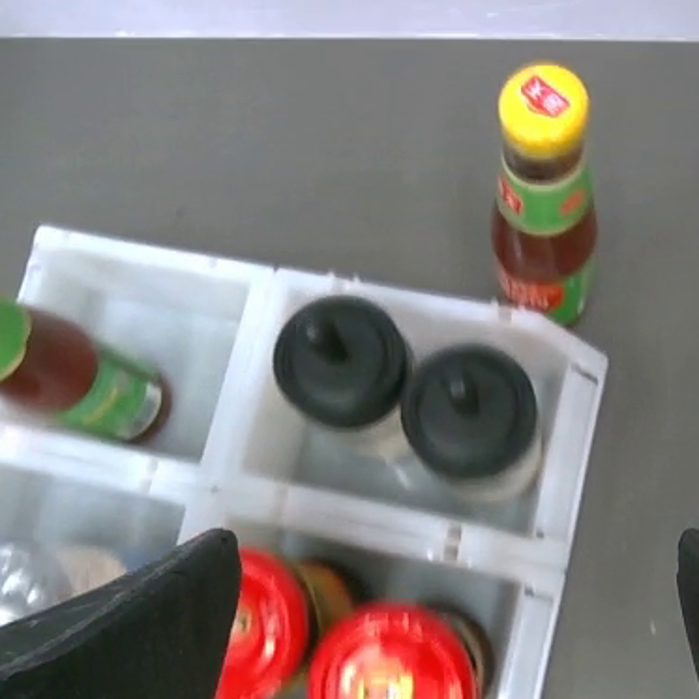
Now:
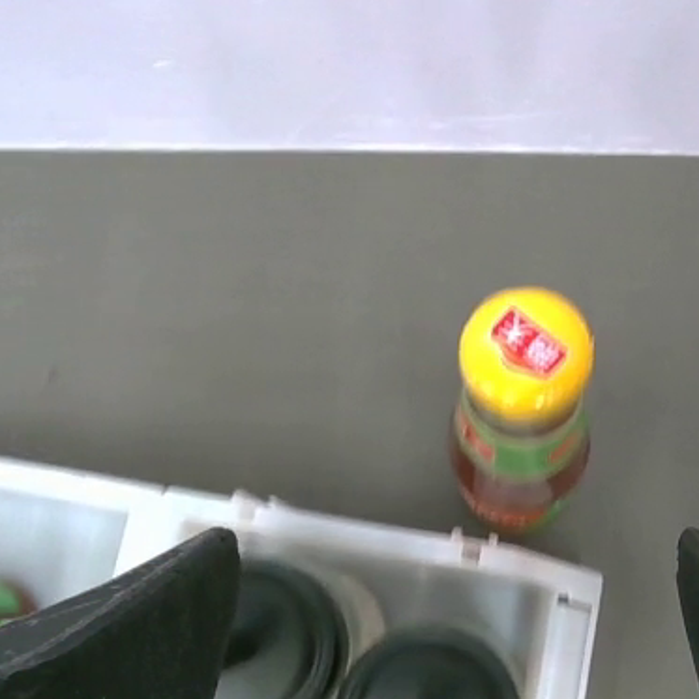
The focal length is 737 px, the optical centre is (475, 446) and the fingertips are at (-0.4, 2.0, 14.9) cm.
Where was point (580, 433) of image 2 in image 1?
[585, 196]
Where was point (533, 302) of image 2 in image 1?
[548, 71]
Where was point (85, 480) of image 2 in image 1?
[218, 262]
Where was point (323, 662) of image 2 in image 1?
[395, 370]
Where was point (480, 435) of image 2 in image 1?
[512, 191]
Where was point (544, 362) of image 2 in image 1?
[555, 107]
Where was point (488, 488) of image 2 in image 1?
[518, 256]
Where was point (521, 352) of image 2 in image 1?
[540, 101]
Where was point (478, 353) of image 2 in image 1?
[512, 103]
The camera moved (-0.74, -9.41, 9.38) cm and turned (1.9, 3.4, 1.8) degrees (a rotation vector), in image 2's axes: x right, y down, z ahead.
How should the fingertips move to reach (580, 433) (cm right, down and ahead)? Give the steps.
In image 1: (585, 196)
Lens distortion: small
Without the rotation = (585, 196) rotated by (-1.9, -3.4, -1.8) degrees = (532, 222)
Shift in y = 222 - 433 = -211 px
Pixels from centre = 222 - 446 = -224 px
Depth = (focal length * move down - pixels from centre * move ahead) / shift = (737 * (-9.41) - (-224) * 9.38) / (-211) = (-6935.17 - (-2101.12)) / (-211) = -4834.05 / (-211) = 22.9 cm
Right of the camera = (x - centre x) * depth / focal length = (580 - 475) * 22.9 / 737 = 3.3 cm
Down from the camera = (y - centre y) * depth / focal length = (433 - 446) * 22.9 / 737 = -0.4 cm
From the fingertips = (right, down, depth) - fingertips = (3.3, -0.4, 22.9) - (-0.4, 2.0, 14.9) = (3.7, -2.4, 8.0) cm
Between the fingers? no
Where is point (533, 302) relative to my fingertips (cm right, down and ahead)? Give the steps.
In image 1: (548, 71)
Lens distortion: small
Without the rotation = (548, 71) rotated by (-1.9, -3.4, -1.8) degrees = (492, 101)
Shift in y = 101 - 302 = -201 px
Pixels from centre = 101 - 446 = -345 px
Depth = (focal length * move down - pixels from centre * move ahead) / shift = (737 * (-9.41) - (-345) * 9.38) / (-201) = (-6935.17 - (-3236.1)) / (-201) = -3699.07 / (-201) = 18.4 cm
Right of the camera = (x - centre x) * depth / focal length = (533 - 475) * 18.4 / 737 = 1.4 cm
Down from the camera = (y - centre y) * depth / focal length = (302 - 446) * 18.4 / 737 = -3.6 cm
From the fingertips = (right, down, depth) - fingertips = (1.4, -3.6, 18.4) - (-0.4, 2.0, 14.9) = (1.8, -5.6, 3.5) cm
Between the fingers? no
